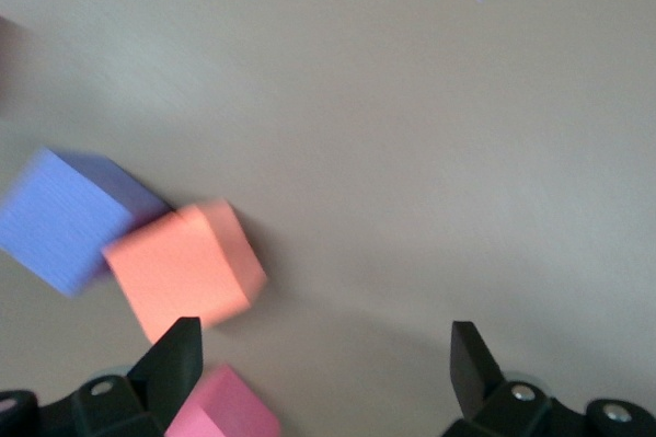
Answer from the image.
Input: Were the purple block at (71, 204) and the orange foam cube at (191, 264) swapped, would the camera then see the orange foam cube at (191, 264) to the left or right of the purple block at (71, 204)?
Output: left
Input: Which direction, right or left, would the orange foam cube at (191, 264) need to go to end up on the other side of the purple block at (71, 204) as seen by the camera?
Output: left
